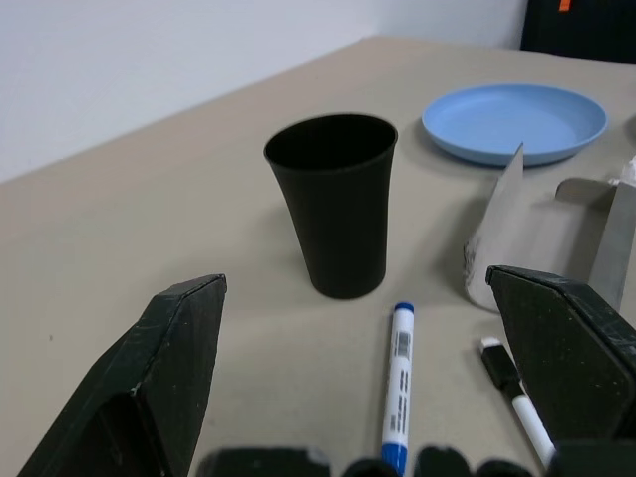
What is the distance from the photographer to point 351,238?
0.236 metres

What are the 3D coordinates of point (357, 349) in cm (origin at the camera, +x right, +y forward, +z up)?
(2.4, 24.3, -6.9)

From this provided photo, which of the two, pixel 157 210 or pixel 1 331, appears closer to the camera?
pixel 1 331

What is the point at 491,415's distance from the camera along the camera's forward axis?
0.671ft

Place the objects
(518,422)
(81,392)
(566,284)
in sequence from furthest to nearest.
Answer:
(518,422) > (566,284) > (81,392)

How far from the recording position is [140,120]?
603 millimetres

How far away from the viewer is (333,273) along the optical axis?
25.6cm

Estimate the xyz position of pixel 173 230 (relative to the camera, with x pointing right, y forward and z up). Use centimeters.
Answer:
(-12.9, 35.0, 0.8)

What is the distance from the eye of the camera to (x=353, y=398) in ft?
0.722

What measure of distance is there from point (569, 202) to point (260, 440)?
0.940ft

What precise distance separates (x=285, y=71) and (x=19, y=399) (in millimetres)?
600

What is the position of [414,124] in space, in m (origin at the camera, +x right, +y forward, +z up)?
(0.109, 0.446, 0.130)

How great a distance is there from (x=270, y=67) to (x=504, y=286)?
70.6cm

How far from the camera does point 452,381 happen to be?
0.221 metres

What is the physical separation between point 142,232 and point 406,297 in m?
0.240

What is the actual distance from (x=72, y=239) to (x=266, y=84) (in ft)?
1.218

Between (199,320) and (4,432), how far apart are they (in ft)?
0.764

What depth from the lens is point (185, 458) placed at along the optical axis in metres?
0.071

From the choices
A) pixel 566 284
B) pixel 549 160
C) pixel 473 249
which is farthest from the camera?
pixel 549 160

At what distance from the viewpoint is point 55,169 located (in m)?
0.465

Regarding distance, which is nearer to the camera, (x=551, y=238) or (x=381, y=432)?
(x=381, y=432)

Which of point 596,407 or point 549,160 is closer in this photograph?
point 596,407

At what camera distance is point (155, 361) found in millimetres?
63
